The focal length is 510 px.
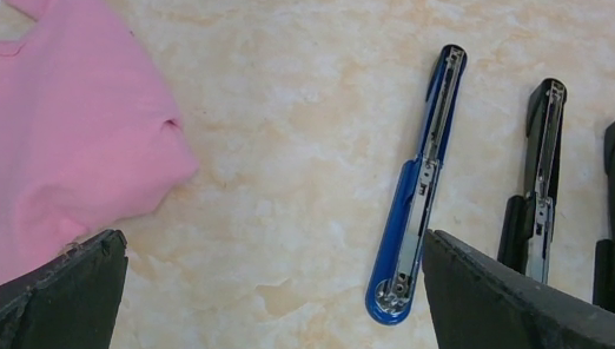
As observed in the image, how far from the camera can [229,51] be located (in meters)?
0.51

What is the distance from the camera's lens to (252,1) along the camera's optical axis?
54.9 cm

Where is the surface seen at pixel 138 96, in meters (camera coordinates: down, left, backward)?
(-0.063, 0.137, -0.403)

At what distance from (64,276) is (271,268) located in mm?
323

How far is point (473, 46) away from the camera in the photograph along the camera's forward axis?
569 mm

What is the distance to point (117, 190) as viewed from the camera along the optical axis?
37.3 centimetres

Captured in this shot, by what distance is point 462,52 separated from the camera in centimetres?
52.3

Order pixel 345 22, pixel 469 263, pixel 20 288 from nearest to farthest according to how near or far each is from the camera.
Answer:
pixel 20 288 → pixel 469 263 → pixel 345 22

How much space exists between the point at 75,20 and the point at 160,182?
0.17 m

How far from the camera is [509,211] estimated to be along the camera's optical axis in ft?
1.56

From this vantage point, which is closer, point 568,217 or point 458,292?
point 458,292

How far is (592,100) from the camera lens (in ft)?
1.84

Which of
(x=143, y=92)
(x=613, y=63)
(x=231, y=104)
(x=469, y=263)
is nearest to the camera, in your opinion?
(x=469, y=263)

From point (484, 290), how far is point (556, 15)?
600mm

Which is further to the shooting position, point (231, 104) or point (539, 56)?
point (539, 56)

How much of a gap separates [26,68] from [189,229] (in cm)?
18.8

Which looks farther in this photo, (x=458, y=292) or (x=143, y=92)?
(x=143, y=92)

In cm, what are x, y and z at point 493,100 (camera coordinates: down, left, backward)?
(-7.6, -19.0, -53.9)

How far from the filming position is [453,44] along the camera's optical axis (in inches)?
22.26

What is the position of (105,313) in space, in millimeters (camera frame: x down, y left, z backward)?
(36, 53, -128)

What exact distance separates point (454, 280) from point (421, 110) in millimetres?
411

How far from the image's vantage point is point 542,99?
51.6cm

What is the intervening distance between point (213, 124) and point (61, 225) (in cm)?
16.5
